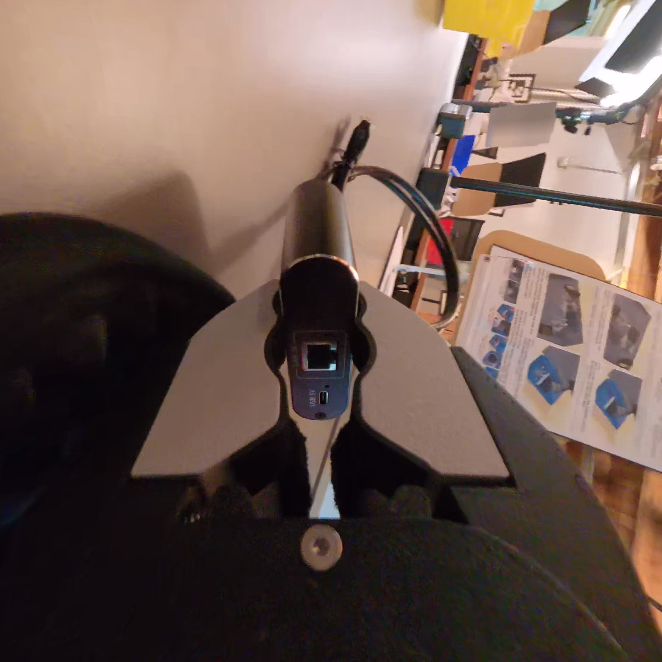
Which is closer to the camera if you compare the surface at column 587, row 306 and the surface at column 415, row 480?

The surface at column 415, row 480.

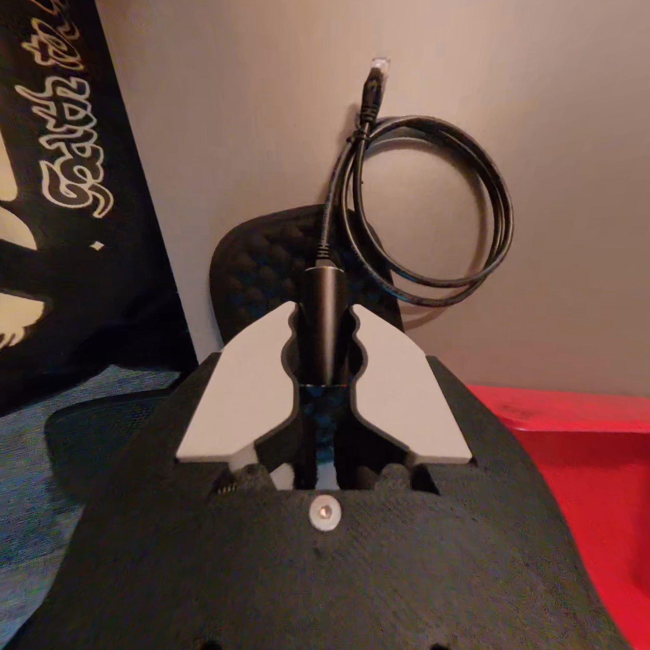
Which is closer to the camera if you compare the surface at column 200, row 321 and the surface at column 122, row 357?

The surface at column 200, row 321.

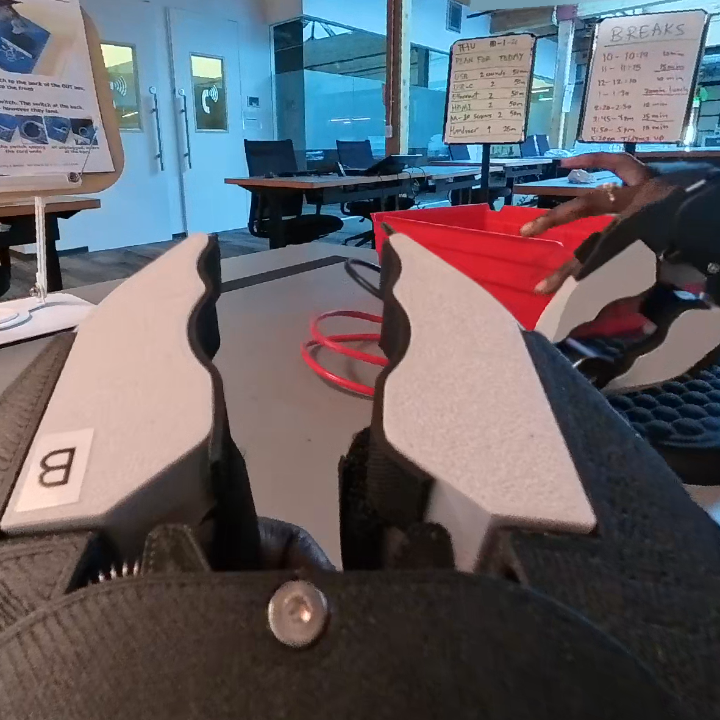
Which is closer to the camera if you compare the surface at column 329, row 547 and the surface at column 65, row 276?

The surface at column 329, row 547.

